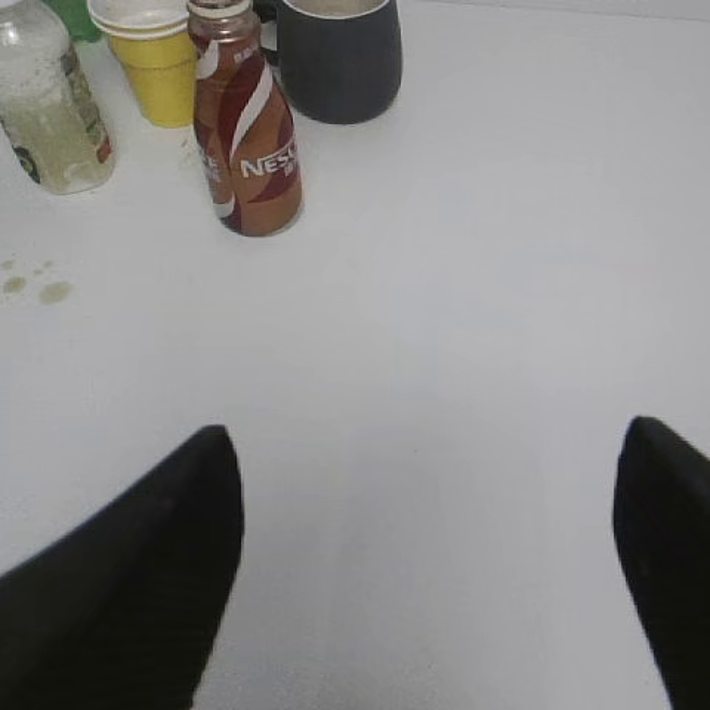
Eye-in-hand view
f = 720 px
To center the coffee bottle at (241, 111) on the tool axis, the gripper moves 9.8 centimeters to the left and 1.6 centimeters up.
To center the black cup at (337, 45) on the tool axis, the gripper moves 5.5 centimeters to the left and 4.4 centimeters up.
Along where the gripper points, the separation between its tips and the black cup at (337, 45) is 41.3 centimeters.
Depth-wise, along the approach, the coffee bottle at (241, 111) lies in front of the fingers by 31.2 centimeters.
